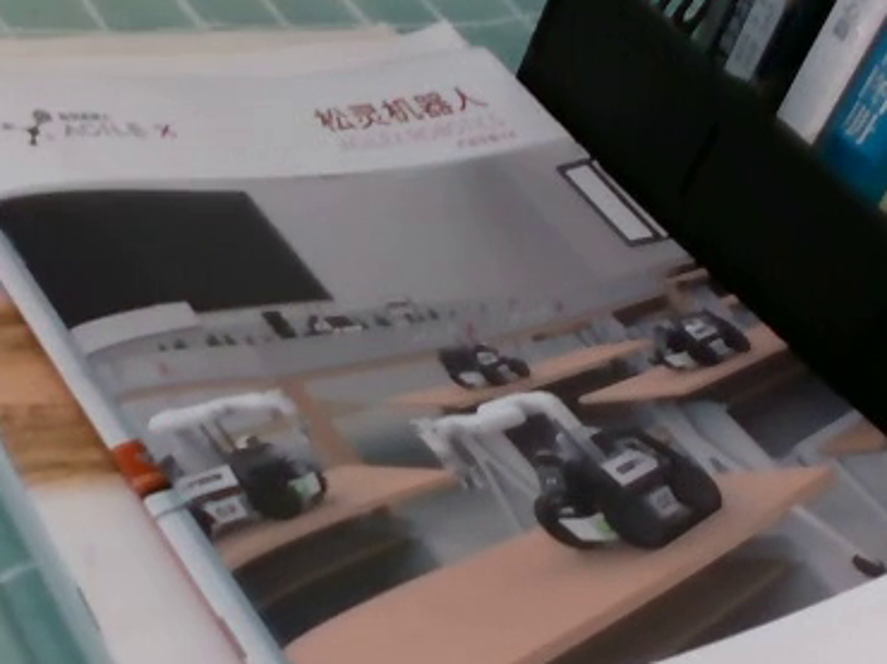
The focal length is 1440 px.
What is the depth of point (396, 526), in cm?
35.2
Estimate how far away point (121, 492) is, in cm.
33.9
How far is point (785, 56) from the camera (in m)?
0.49
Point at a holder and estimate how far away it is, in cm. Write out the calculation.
Position in the image: (811, 243)
Endpoints: (766, 322), (873, 206)
Size in the image = sqrt((873 - 766)^2 + (322 - 206)^2) = 158 px
Physical size: about 5.1 cm
Distance from the camera = focal length * physical size / size in the image = 1440 * 5.1 / 158 = 46.5 cm
